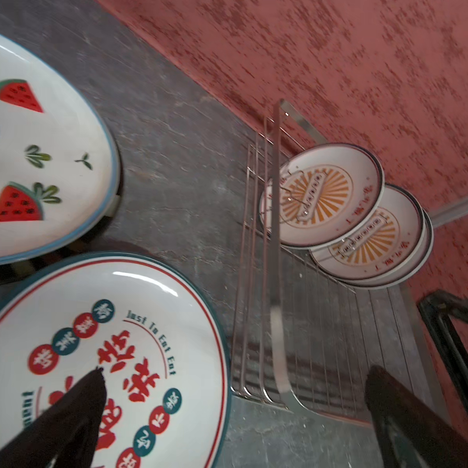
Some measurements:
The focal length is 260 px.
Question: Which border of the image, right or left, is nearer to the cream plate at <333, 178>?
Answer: right

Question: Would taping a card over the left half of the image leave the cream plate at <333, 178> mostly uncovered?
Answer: yes

